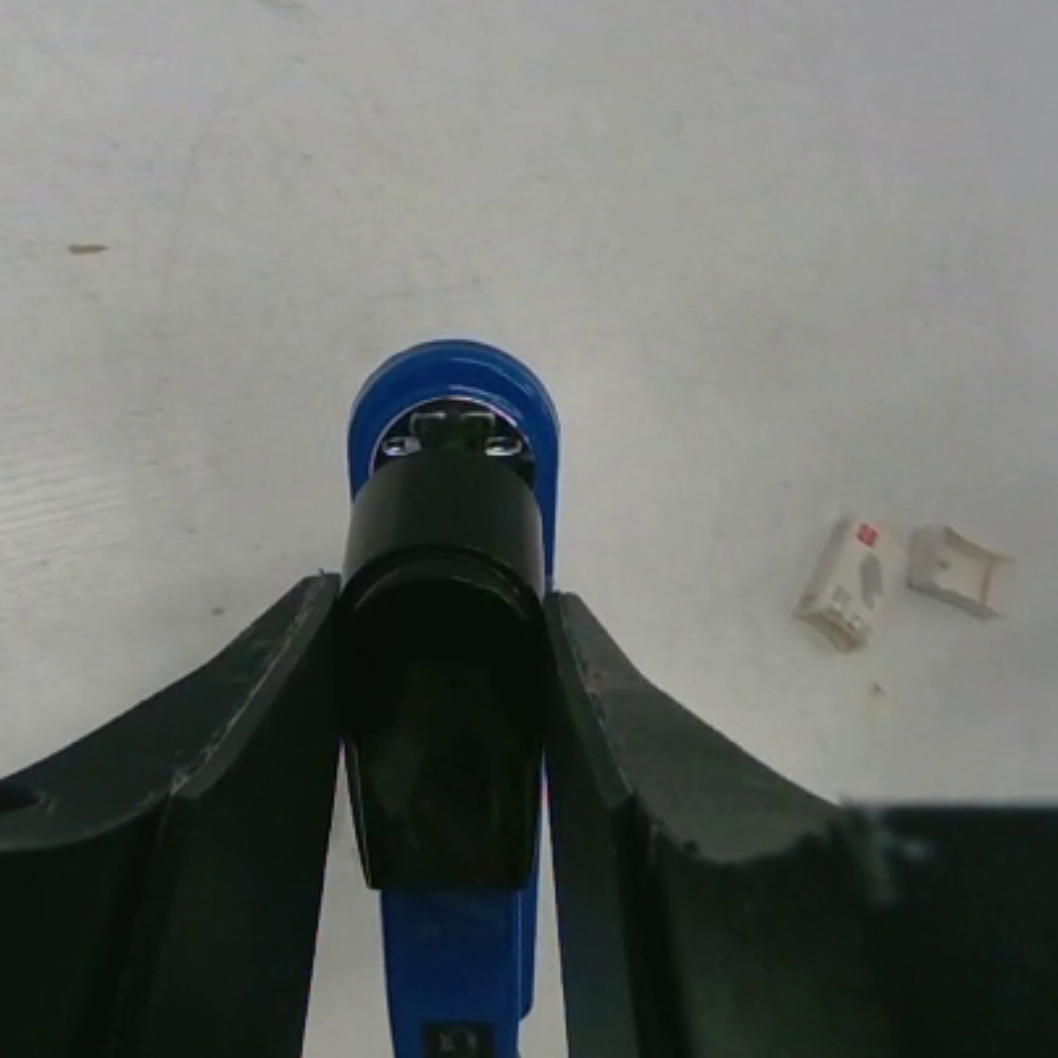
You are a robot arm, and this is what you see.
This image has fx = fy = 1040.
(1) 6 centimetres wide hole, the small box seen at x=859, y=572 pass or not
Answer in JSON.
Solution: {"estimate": true}
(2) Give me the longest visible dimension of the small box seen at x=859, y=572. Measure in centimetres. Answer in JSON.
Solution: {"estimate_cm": 5.4}
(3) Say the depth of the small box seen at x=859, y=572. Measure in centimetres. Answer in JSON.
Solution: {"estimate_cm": 44.7}
